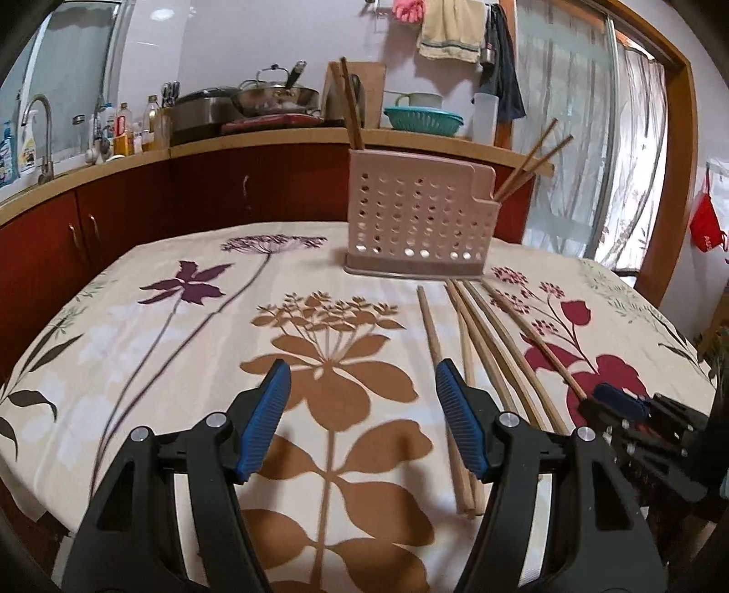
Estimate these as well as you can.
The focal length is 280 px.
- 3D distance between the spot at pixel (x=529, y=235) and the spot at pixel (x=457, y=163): 134.7 cm
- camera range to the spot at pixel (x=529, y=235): 133.0 cm
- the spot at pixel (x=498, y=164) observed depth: 56.9 cm
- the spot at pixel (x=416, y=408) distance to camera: 17.6 cm
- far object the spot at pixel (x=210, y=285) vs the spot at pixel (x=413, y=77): the spot at pixel (x=413, y=77)
